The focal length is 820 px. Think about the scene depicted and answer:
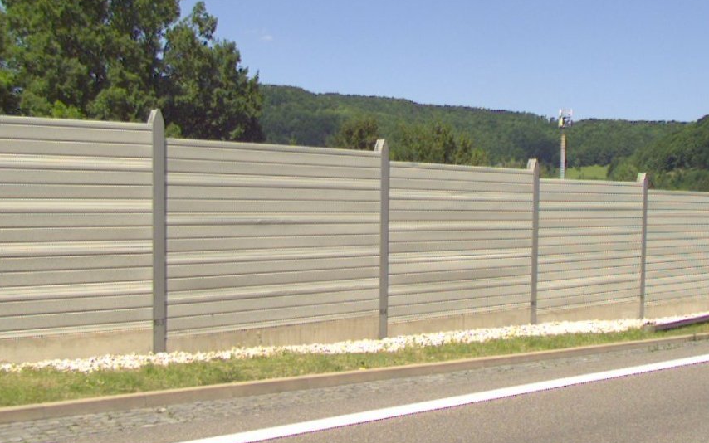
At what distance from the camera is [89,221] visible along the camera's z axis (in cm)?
996

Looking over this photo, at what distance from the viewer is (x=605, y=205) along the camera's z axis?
57.0ft

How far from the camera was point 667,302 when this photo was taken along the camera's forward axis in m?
19.2

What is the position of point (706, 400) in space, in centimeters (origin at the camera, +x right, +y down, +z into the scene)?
(362, 178, 864)

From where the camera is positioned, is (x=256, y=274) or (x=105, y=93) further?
(x=105, y=93)

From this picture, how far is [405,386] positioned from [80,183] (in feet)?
14.9

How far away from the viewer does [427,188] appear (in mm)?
13767

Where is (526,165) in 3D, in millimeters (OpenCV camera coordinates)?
(3164, -992, 15471)

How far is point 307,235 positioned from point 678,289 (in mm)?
11163

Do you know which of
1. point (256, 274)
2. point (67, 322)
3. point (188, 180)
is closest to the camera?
point (67, 322)

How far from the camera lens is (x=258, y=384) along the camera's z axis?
8.72 meters

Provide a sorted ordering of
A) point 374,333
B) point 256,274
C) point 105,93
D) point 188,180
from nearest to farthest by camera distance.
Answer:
1. point 188,180
2. point 256,274
3. point 374,333
4. point 105,93

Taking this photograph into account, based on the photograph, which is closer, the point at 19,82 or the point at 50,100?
the point at 50,100

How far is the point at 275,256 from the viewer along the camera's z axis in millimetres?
11723

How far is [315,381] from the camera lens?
9251 millimetres

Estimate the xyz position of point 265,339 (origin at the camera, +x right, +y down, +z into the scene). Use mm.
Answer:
(-1270, 1618, 11577)

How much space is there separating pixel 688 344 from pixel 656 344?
2.27 ft

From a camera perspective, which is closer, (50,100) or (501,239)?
(501,239)

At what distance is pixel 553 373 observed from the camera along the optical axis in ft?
34.2

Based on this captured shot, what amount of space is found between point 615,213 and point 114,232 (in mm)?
11305

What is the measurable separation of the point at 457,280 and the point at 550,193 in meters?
3.02

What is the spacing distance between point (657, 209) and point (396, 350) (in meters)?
9.78

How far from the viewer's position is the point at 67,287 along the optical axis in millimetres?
9825
